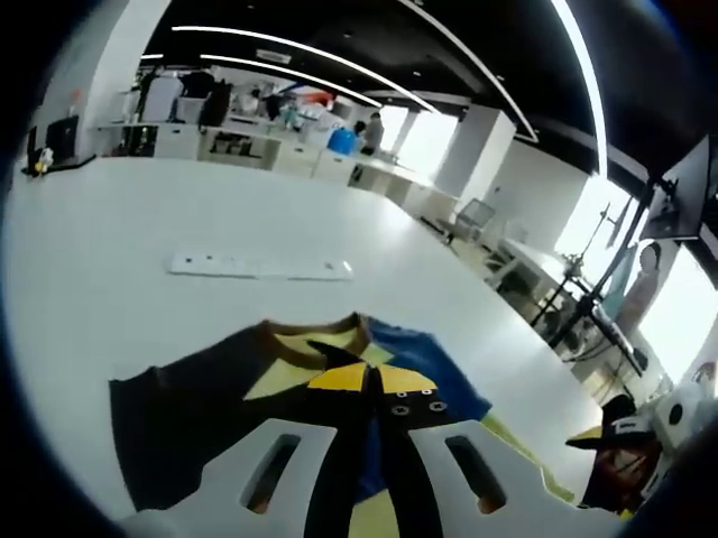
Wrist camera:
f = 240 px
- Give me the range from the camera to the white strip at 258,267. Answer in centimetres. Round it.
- ~32 cm
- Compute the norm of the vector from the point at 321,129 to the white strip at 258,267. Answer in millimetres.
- ~2184 mm
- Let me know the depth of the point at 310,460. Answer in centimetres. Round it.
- ~4 cm
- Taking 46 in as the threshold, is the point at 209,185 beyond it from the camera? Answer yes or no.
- No
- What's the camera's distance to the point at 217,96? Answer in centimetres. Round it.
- ~129 cm
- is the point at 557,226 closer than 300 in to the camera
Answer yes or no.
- Yes
